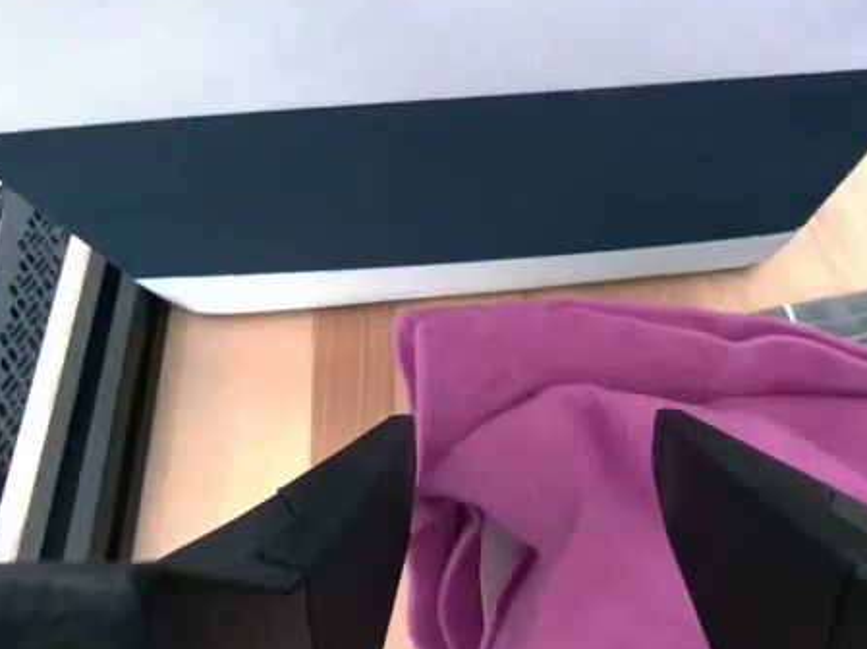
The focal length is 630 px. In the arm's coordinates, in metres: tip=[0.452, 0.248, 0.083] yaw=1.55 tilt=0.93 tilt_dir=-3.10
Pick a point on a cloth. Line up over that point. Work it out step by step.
Cloth: pixel (607, 483)
Where the gripper would land: (547, 528)
Gap right in the image ≈ 0.016 m
Gap up in the image ≈ 0.010 m
Image right, in the arm's axes = (cos(yaw), sin(yaw)) = (cos(1.55), sin(1.55)) = (0.021, 1.000)
Image up, in the arm's axes = (-sin(yaw), cos(yaw)) = (-1.000, 0.021)
Move = gap right × image right + gap up × image up = 0.016 × (0.021, 1.000) + 0.010 × (-1.000, 0.021) = (-0.010, 0.016) m
Goal = tip + move = (0.452, 0.248) + (-0.010, 0.016) = (0.442, 0.264) m
Length of the move = √((-0.010)² + 0.016²) = 0.019 m
Already lined up (within 0.02 m)? 0.019 < 0.02, so yes
